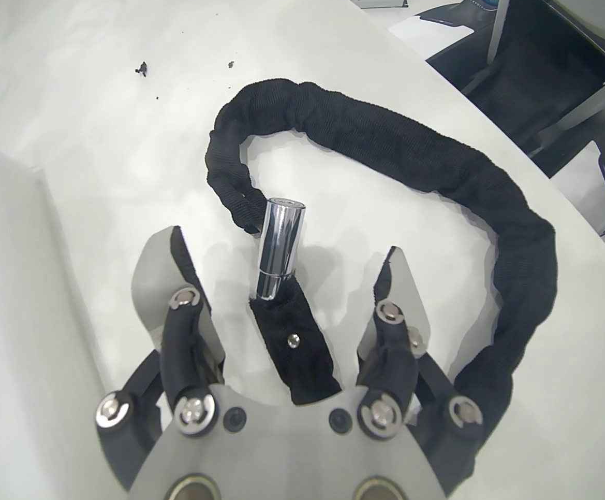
I'd like the distance from the camera to the spot at pixel (x=546, y=400). -> Roughly 133 mm
Tell me the distance from the viewpoint to the spot at pixel (x=532, y=282). -> Roughly 126 mm
What's the distance from my viewpoint to the spot at pixel (x=294, y=117)? -> Roughly 161 mm
Tell me the distance between the spot at pixel (x=465, y=310) and the spot at pixel (x=532, y=282). -> Roughly 36 mm
How far away does the spot at pixel (x=465, y=310) sit from the point where this was shot? -> Roughly 145 mm
Quick one: the spot at pixel (x=150, y=2) nearer the lens than the spot at pixel (x=453, y=313)? -> Nope
Using depth, how far is the spot at pixel (x=385, y=237) from the spot at pixel (x=453, y=313)? -> Roughly 58 mm
